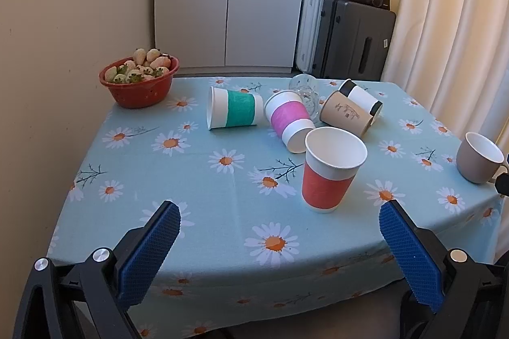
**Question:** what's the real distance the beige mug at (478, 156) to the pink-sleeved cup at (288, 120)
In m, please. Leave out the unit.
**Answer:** 0.354

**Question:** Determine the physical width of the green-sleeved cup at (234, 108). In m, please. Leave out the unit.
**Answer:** 0.062

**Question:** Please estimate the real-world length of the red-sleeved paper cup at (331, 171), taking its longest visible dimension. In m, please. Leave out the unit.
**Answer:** 0.105

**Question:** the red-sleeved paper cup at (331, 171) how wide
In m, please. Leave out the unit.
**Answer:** 0.059

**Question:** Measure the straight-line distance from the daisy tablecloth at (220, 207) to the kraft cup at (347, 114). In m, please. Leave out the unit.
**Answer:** 0.276

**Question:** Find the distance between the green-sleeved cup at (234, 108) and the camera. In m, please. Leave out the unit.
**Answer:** 0.411

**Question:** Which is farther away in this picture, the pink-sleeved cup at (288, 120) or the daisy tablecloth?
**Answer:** pink-sleeved cup

